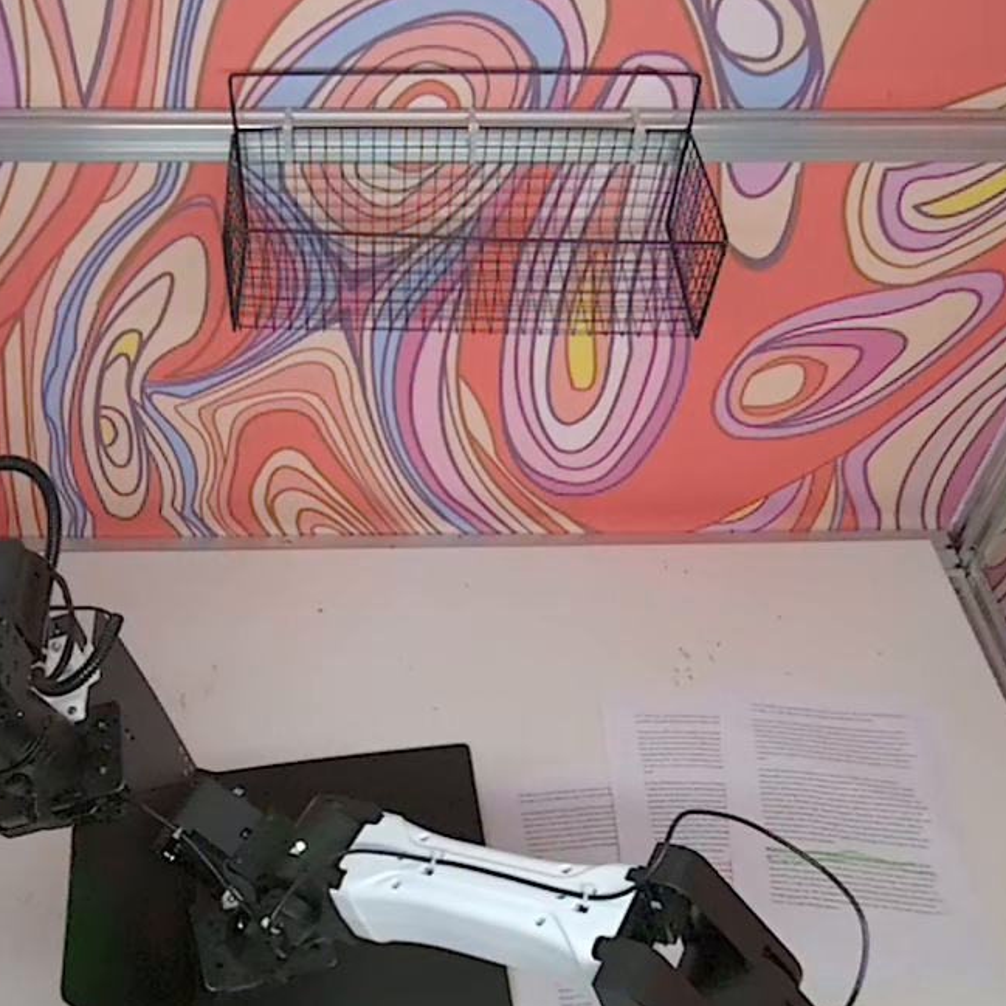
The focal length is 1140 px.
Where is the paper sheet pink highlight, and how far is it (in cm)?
(568, 819), 102.0 cm
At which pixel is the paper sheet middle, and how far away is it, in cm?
(684, 774), 105.6 cm
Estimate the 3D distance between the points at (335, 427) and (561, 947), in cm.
72.9
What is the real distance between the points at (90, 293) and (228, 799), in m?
0.547
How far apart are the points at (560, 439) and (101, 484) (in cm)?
49.2
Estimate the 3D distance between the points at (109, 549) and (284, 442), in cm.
23.9
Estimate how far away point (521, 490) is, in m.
1.246
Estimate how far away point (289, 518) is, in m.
1.262
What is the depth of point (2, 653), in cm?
58.9
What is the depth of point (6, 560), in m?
0.661
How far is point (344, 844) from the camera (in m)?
0.681
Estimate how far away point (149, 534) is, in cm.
126.7
